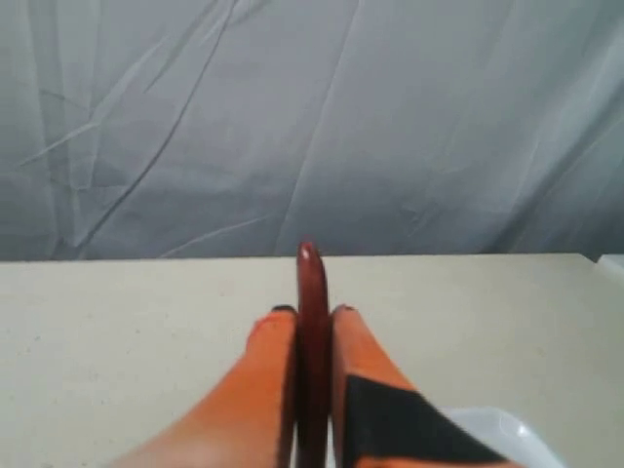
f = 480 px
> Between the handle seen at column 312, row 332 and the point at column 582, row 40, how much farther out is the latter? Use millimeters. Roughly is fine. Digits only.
629
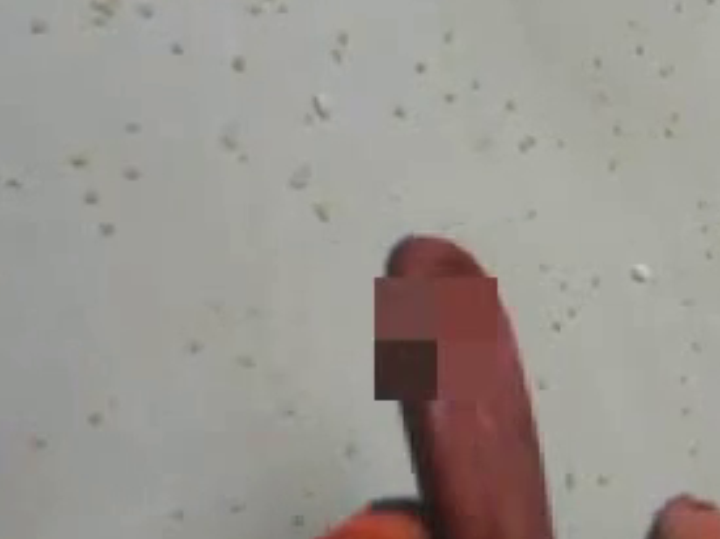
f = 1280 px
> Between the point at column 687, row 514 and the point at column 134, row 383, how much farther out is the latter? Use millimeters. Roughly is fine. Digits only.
62
